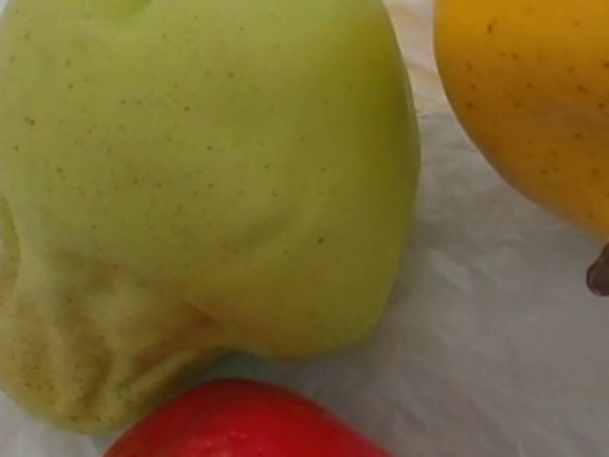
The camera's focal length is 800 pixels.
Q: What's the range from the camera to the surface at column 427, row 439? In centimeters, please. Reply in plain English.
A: The camera sees the surface at column 427, row 439 at a depth of 12 centimetres.
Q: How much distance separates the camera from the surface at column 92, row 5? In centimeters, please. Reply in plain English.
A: Measured from the camera, the surface at column 92, row 5 is 10 centimetres away.
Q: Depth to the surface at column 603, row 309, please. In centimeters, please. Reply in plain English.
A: Looking through the camera, the surface at column 603, row 309 is about 12 centimetres away.
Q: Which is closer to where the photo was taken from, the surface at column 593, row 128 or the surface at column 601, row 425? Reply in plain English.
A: Of the surface at column 593, row 128 and the surface at column 601, row 425, nearest the camera position is the surface at column 593, row 128.
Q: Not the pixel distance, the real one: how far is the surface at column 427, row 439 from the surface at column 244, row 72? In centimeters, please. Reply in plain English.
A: In the real scene, the surface at column 427, row 439 and the surface at column 244, row 72 are separated by 6 centimetres, point to point.
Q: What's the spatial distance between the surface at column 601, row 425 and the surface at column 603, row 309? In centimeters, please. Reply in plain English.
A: The 3D distance between the surface at column 601, row 425 and the surface at column 603, row 309 comes to 2 centimetres.
